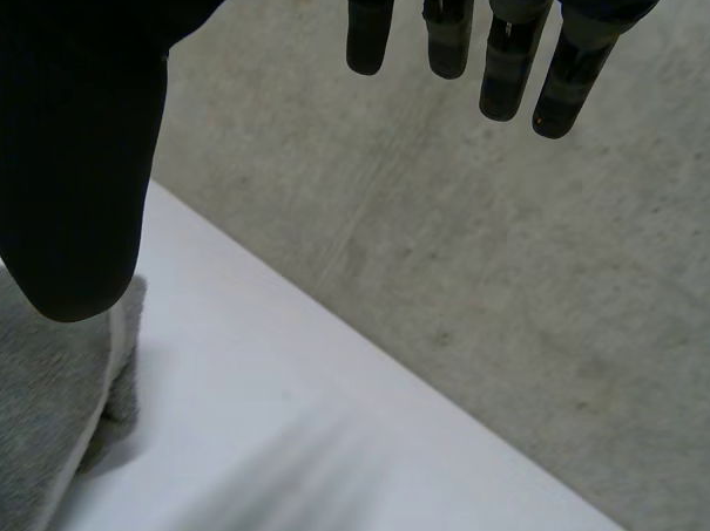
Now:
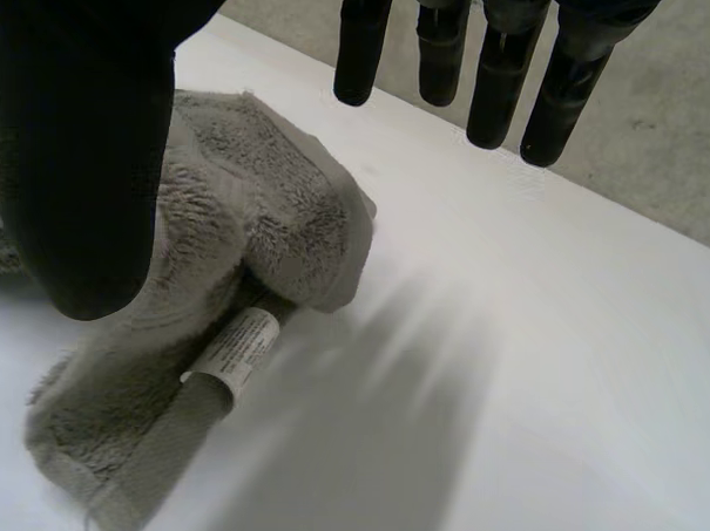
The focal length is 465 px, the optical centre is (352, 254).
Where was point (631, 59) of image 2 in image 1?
[577, 344]
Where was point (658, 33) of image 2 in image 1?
[602, 327]
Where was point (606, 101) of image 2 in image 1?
[552, 377]
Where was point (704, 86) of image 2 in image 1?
[643, 386]
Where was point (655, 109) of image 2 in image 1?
[598, 396]
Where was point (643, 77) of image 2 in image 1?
[588, 364]
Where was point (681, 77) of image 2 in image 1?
[622, 372]
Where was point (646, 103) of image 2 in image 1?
[590, 388]
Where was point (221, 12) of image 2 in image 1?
[183, 200]
